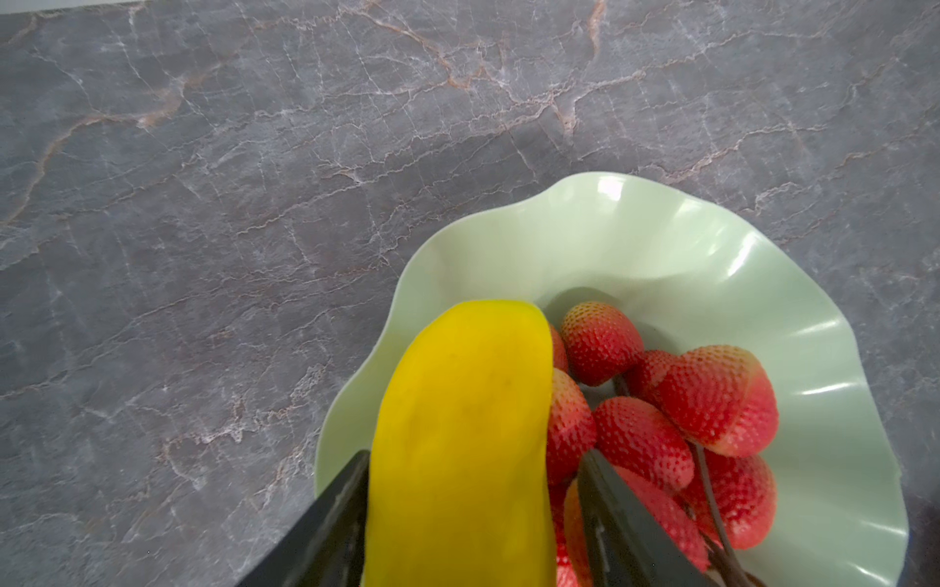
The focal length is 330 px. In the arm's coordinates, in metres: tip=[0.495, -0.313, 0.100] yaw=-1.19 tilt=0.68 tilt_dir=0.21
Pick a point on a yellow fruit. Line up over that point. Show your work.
Yellow fruit: pixel (457, 432)
Where the gripper would land: (473, 471)
Error right in the picture: about -0.006 m
Error up in the picture: about 0.013 m
Picture right, in the arm's axes = (cos(yaw), sin(yaw)) = (cos(-1.19), sin(-1.19)) = (0.372, -0.928)
Picture up, in the arm's axes = (-sin(yaw), cos(yaw)) = (0.928, 0.372)
Move = error right * picture right + error up * picture up = -0.006 * (0.372, -0.928) + 0.013 * (0.928, 0.372) = (0.010, 0.010) m
Target = tip + move = (0.495, -0.313) + (0.010, 0.010) = (0.505, -0.303) m
Length of the move = sqrt(0.010^2 + 0.010^2) = 0.014 m
Lined up before moving (within 0.02 m)? 0.014 < 0.02, so yes
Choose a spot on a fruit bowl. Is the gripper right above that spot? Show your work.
Fruit bowl: pixel (661, 244)
Where the gripper would land: (473, 471)
Error right in the picture: about 0.094 m
Error up in the picture: about 0.079 m
Picture right, in the arm's axes = (cos(yaw), sin(yaw)) = (cos(-1.19), sin(-1.19)) = (0.372, -0.928)
Picture up, in the arm's axes = (-sin(yaw), cos(yaw)) = (0.928, 0.372)
Move = error right * picture right + error up * picture up = 0.094 * (0.372, -0.928) + 0.079 * (0.928, 0.372) = (0.108, -0.058) m
Target = tip + move = (0.495, -0.313) + (0.108, -0.058) = (0.603, -0.371) m
Length of the move = sqrt(0.108^2 + (-0.058)^2) = 0.123 m
Lined up (within 0.02 m)? 0.123 >= 0.02, so no
